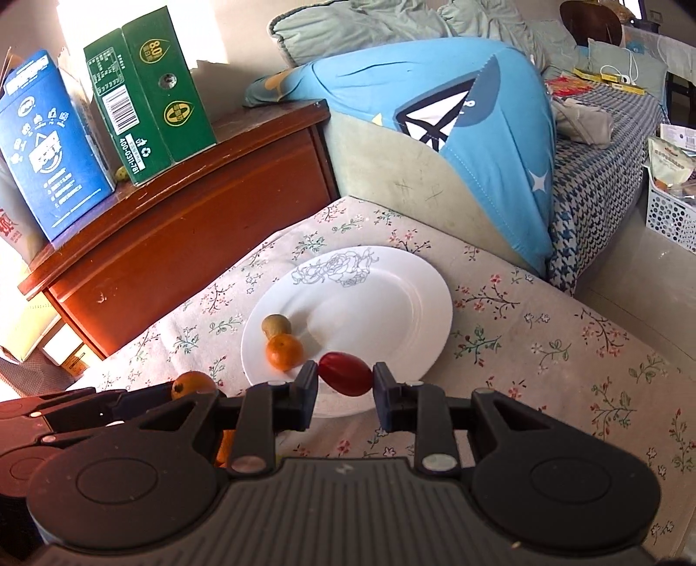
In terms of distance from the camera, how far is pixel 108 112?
0.248m

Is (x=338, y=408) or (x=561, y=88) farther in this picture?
(x=561, y=88)

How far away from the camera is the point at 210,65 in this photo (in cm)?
58.3

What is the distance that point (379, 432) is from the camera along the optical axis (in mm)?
224

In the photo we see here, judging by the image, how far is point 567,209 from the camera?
0.307 metres

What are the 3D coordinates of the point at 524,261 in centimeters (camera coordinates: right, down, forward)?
(18.3, -3.1, 29.1)

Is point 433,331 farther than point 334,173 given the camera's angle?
No

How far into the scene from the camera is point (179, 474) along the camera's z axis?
0.160 ft

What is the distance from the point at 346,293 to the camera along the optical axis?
33.5 centimetres

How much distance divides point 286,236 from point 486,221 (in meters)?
0.277

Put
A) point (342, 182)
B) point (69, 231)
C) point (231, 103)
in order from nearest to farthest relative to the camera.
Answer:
point (69, 231)
point (342, 182)
point (231, 103)

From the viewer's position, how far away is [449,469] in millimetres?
55

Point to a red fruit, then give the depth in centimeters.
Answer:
(346,373), 13.5 centimeters

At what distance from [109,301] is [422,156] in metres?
0.431

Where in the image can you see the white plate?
[392,301]

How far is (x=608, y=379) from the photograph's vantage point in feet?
0.600

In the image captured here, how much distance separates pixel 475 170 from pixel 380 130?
13.3cm

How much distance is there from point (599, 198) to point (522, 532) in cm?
56.4

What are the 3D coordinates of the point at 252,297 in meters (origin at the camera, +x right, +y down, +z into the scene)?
(-0.110, 0.006, 0.384)
